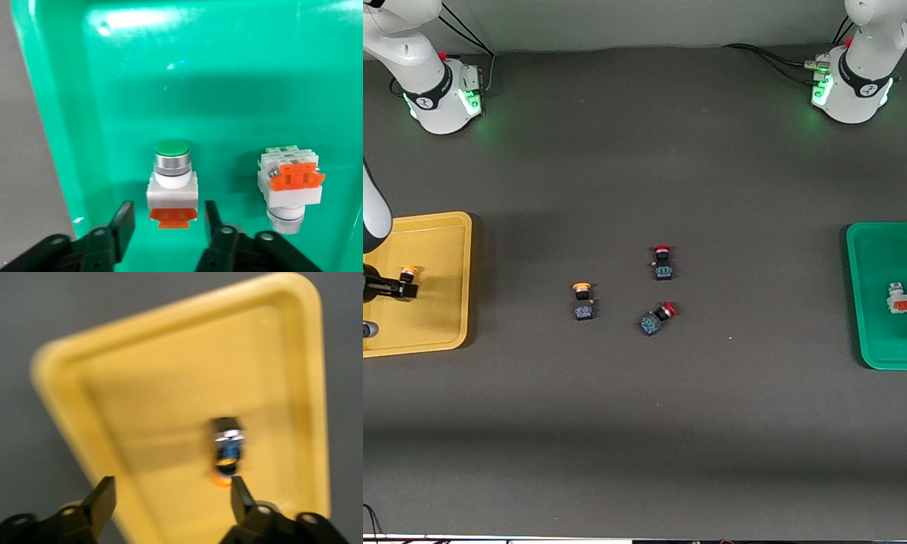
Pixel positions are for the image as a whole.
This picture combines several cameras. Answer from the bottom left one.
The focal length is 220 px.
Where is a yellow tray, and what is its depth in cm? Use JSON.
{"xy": [142, 403], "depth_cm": 24.6}
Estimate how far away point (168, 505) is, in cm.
30.6
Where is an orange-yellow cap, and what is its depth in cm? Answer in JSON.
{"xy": [220, 480], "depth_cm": 25.7}
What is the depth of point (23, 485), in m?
0.284
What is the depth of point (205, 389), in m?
0.244
